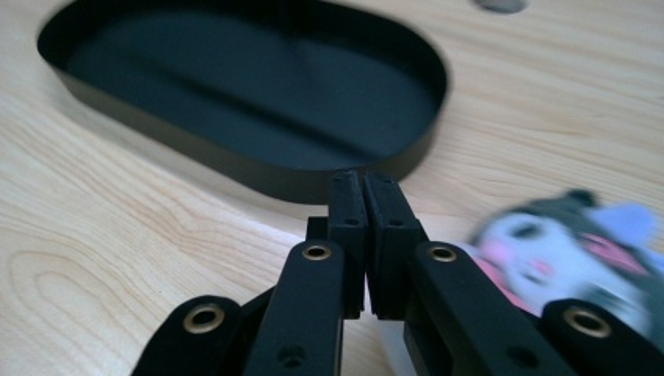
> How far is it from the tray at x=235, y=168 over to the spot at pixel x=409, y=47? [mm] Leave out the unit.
147
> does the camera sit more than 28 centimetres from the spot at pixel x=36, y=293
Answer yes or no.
no
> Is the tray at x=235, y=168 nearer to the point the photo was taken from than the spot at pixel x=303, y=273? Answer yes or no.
no
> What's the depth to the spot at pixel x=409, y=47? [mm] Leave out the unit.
236
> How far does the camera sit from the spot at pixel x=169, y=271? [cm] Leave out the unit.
16.3
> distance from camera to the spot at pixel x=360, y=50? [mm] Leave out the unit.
261
